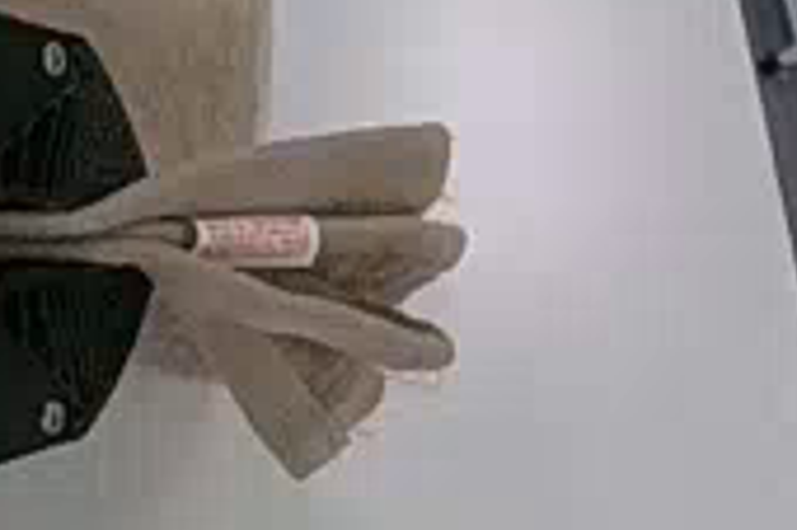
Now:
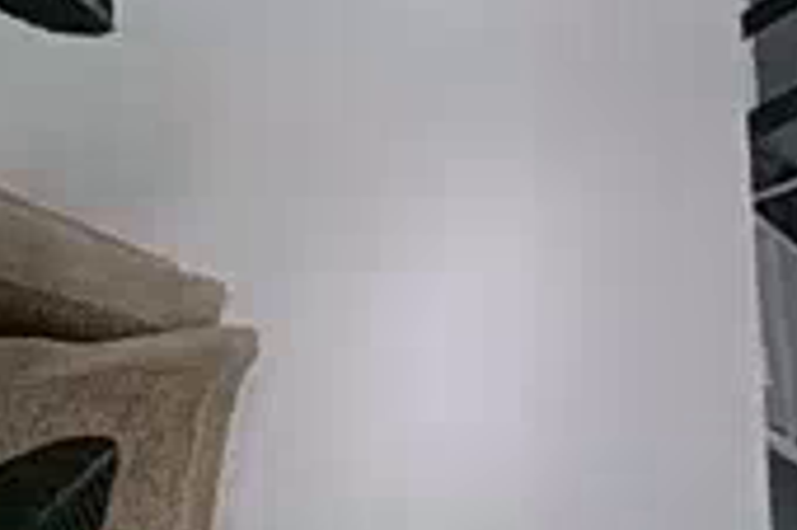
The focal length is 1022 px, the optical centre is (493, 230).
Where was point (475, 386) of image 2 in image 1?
out of view
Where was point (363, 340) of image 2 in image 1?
out of view
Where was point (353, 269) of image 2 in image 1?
out of view
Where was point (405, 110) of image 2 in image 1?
out of view
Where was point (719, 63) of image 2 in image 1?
out of view
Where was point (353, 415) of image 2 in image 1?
out of view
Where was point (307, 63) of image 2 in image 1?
out of view
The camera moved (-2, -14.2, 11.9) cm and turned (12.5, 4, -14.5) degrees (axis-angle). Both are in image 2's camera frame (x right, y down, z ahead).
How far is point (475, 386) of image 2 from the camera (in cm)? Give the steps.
Match in image 1: out of view, so can't triangulate
Depth by eye ≈ 37.3 cm
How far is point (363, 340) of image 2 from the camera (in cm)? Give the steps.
Match in image 1: out of view, so can't triangulate
Depth by eye ≈ 34.6 cm
